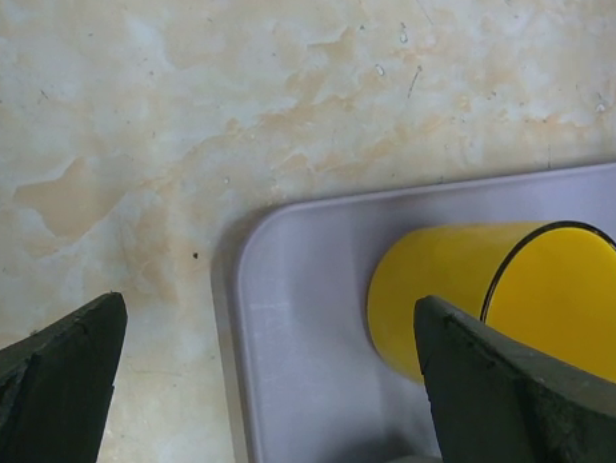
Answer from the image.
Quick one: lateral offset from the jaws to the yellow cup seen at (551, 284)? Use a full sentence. The lateral move that lines the hand up with the yellow cup seen at (551, 284) is 13.3 centimeters to the right.
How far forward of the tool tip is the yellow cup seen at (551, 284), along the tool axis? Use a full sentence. The forward offset of the yellow cup seen at (551, 284) from the gripper's fingertips along the approach axis is 6.2 centimeters.
